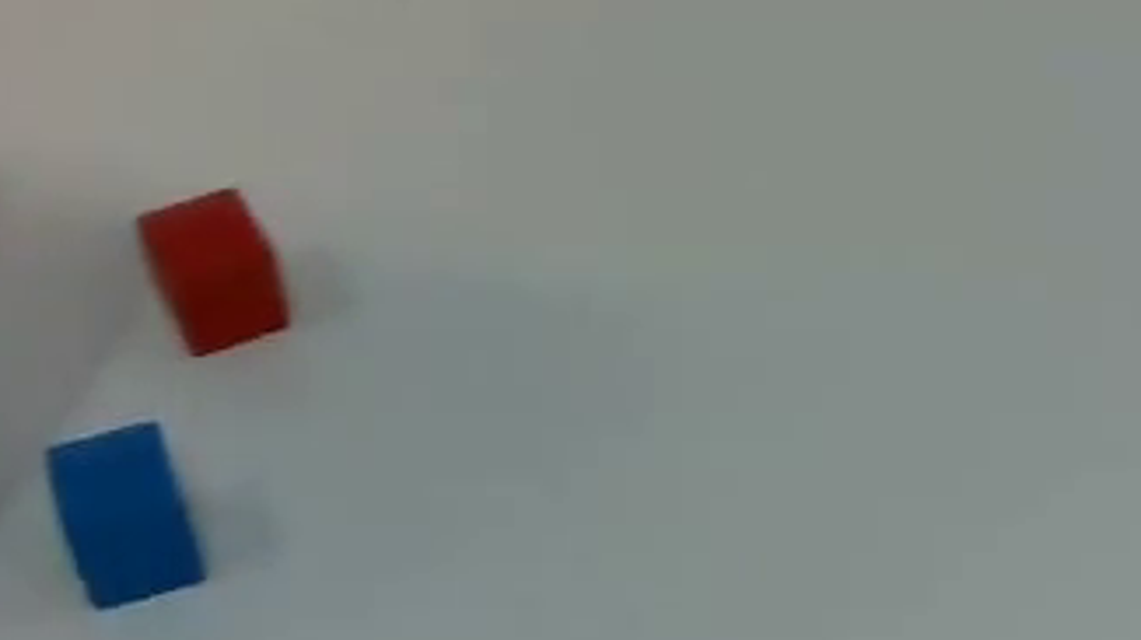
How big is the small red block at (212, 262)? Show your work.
Actual size ~ 3.8 cm
Edges: (191, 201), (240, 339)
Size in pixels = sqrt((240 - 191)**2 + (339 - 201)**2) = 146 px
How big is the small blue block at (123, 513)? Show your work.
Actual size ~ 4.0 cm
Edges: (98, 435), (150, 594)
Size in pixels = sqrt((150 - 98)**2 + (594 - 435)**2) = 167 px
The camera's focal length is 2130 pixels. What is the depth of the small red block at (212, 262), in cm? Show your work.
Distance = focal length * actual size / size in pixels = 2130 * 3.8 / 146 = 55.4 cm
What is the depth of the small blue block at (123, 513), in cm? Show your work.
Distance = focal length * actual size / size in pixels = 2130 * 4.0 / 167 = 51.0 cm
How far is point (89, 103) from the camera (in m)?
0.65
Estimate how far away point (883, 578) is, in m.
0.52
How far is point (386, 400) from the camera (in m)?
0.56
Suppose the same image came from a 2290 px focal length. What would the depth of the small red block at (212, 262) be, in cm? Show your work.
Distance = focal length * actual size / size in pixels = 2290 * 3.8 / 146 = 59.6 cm
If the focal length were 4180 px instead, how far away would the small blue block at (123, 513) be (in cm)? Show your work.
Distance = focal length * actual size / size in pixels = 4180 * 4.0 / 167 = 100.1 cm
